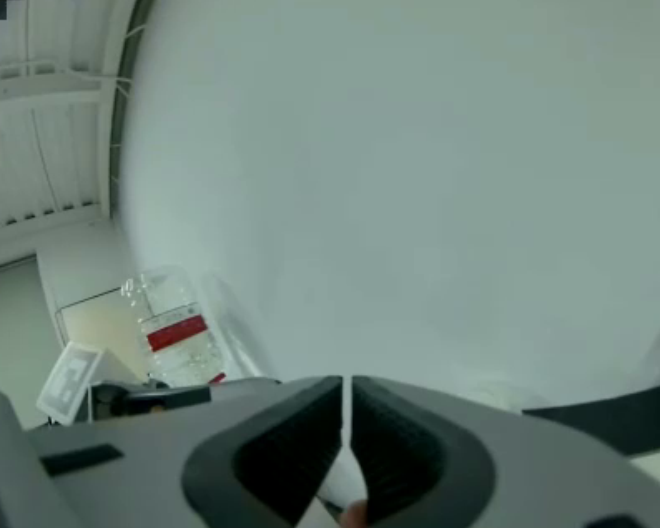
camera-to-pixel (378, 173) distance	13.1in
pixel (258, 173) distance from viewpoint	19.9in
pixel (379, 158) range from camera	12.7in
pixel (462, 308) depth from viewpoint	12.2in
